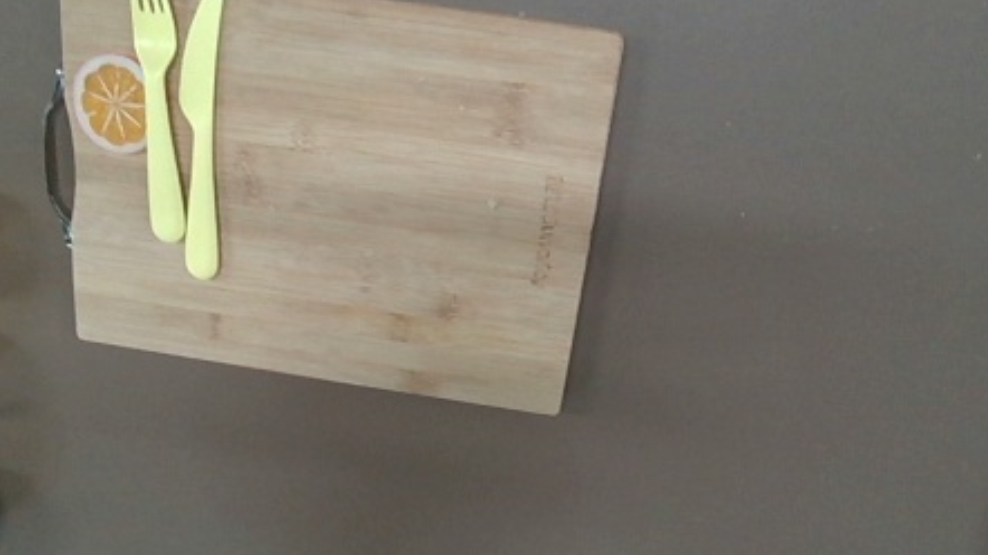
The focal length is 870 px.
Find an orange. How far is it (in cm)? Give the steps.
Pixel: (110, 92)
Edges: (108, 54), (108, 148)
Size in the image = 148 - 54 = 94 px
Actual size ≈ 5.5 cm
Depth = focal length · actual size / size in the image = 870 · 5.5 / 94 = 50.9 cm
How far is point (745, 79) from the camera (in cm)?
49.1
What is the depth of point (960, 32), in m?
0.470
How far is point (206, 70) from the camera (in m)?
0.507
